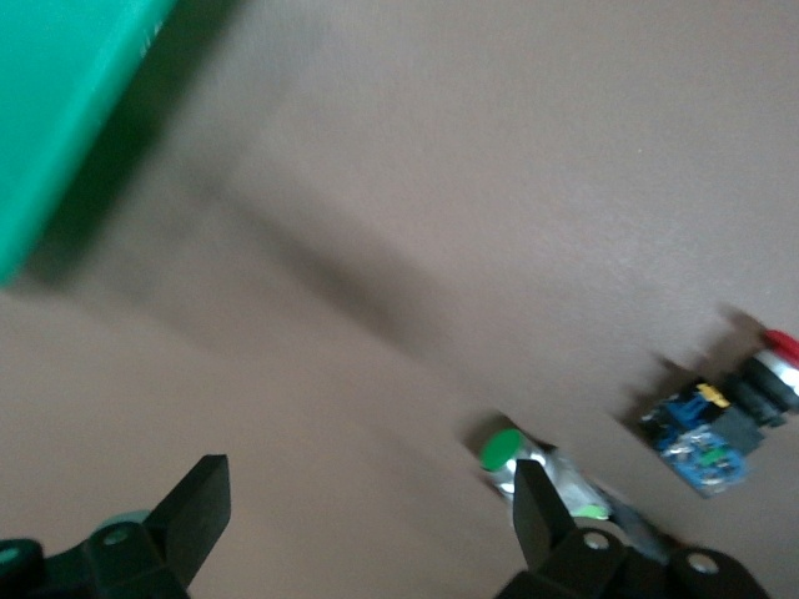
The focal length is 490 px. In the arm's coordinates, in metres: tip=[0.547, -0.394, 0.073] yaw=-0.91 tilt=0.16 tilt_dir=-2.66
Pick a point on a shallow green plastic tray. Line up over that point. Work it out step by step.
Shallow green plastic tray: pixel (70, 53)
Spot straight below the gripper: (386, 392)
Error right in the picture ≈ -0.128 m
Error up in the picture ≈ 0.155 m
Picture right, in the arm's axes = (cos(yaw), sin(yaw)) = (cos(-0.91), sin(-0.91)) = (0.614, -0.790)
Picture up, in the arm's axes = (-sin(yaw), cos(yaw)) = (0.790, 0.614)
Move = error right × picture right + error up × picture up = -0.128 × (0.614, -0.790) + 0.155 × (0.790, 0.614) = (0.044, 0.196) m
New position = tip + move = (0.547, -0.394) + (0.044, 0.196) = (0.591, -0.198) m
Length of the move = √(0.044² + 0.196²) = 0.201 m
Lined up before the move (within 0.02 m)? 0.201 ≥ 0.02, so no
